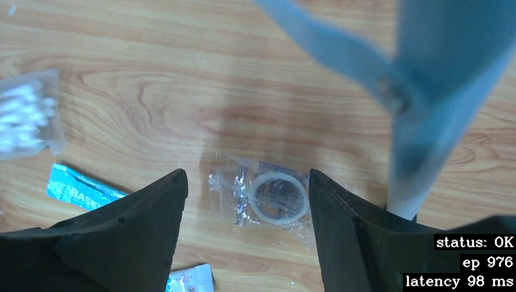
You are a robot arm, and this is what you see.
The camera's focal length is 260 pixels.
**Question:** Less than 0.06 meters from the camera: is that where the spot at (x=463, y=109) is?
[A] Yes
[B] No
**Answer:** B

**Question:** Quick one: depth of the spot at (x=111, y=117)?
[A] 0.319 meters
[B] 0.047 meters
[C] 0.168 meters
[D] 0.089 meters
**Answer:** C

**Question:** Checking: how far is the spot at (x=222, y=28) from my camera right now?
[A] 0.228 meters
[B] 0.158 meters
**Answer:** B

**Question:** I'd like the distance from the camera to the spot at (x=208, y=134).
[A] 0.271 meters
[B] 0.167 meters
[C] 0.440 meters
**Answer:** B

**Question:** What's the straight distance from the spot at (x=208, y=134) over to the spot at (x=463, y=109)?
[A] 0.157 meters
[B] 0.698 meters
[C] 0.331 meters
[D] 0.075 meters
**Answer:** A

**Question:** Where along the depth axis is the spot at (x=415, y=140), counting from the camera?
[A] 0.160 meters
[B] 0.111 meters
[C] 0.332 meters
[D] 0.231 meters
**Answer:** A

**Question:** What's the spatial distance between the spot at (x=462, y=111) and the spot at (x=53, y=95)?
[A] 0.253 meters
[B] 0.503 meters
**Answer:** A

